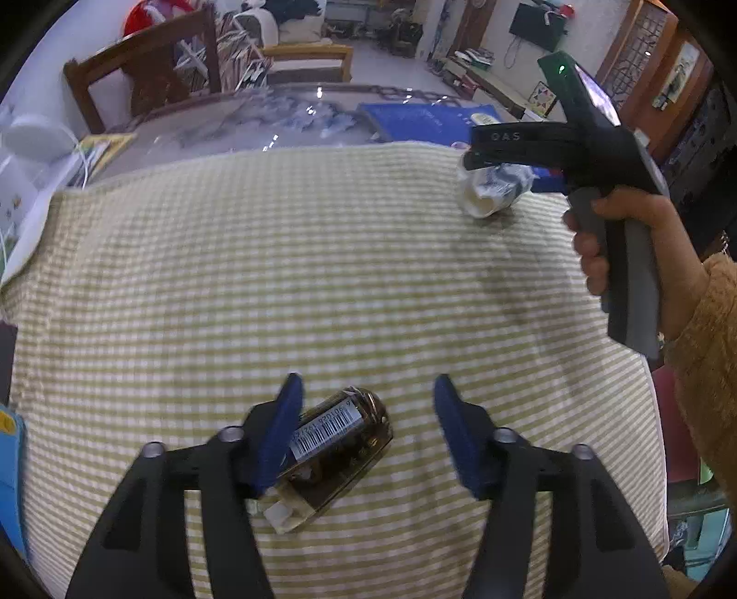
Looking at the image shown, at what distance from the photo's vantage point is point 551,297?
0.223m

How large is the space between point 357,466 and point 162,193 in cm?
28.7

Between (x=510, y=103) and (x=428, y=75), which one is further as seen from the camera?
(x=428, y=75)

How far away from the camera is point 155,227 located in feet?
0.621

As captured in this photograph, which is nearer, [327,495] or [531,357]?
[327,495]

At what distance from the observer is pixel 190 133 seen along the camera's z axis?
266 mm

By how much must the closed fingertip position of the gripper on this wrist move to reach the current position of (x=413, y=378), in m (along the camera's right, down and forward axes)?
(0.028, 0.008, 0.042)

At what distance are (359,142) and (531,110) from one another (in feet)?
8.480

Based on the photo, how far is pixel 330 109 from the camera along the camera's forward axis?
1.053ft

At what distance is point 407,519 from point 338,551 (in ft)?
0.147

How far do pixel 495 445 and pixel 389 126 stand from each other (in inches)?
13.84

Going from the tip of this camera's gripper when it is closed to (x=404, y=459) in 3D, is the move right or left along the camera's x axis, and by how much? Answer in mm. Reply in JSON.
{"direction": "right", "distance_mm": 21}

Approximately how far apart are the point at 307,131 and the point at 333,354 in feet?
0.893

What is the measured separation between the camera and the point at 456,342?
18.8 cm

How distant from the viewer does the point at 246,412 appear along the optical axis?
0.480 feet

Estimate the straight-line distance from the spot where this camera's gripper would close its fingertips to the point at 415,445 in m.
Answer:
0.058

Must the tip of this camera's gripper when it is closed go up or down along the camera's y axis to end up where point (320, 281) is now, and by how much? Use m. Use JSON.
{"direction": "up", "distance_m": 0.055}

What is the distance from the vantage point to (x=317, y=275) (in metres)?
0.193

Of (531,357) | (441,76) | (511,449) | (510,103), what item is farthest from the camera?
(441,76)

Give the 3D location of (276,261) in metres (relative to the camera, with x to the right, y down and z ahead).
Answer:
(-0.066, -0.036, 0.194)

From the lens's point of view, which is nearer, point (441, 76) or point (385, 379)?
point (385, 379)

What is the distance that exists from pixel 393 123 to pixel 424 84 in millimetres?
3160

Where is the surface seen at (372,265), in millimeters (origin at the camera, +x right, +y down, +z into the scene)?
(3, -33, 204)

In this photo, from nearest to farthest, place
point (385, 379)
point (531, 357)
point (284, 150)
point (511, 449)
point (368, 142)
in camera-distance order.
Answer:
point (511, 449) → point (385, 379) → point (531, 357) → point (284, 150) → point (368, 142)

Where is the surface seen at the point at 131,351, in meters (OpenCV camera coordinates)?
(-0.164, 0.028, 0.144)

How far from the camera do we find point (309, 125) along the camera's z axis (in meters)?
0.292

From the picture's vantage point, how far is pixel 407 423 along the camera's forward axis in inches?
6.25
